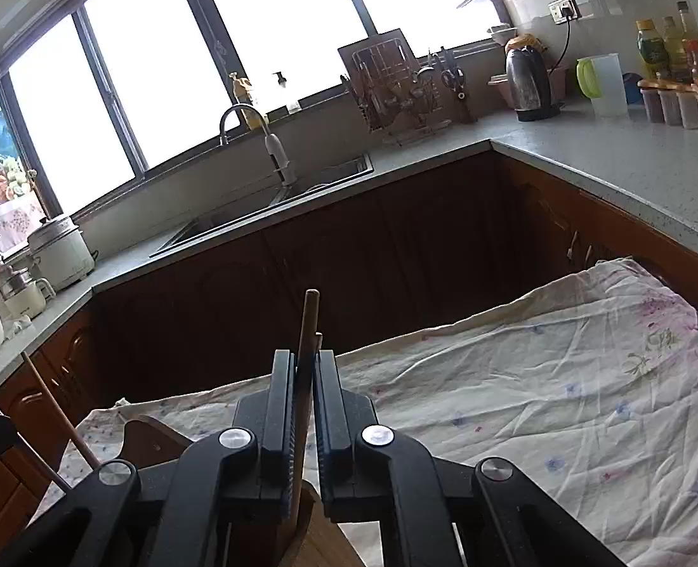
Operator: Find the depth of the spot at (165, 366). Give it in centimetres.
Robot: around 136.7 cm
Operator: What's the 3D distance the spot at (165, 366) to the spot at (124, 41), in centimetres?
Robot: around 162.9 cm
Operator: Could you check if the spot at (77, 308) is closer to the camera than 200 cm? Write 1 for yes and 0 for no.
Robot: 1
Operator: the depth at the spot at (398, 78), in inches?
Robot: around 49.6 in
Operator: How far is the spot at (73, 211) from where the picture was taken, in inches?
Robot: around 72.0 in
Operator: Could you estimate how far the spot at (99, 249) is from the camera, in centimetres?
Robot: around 178.5 cm
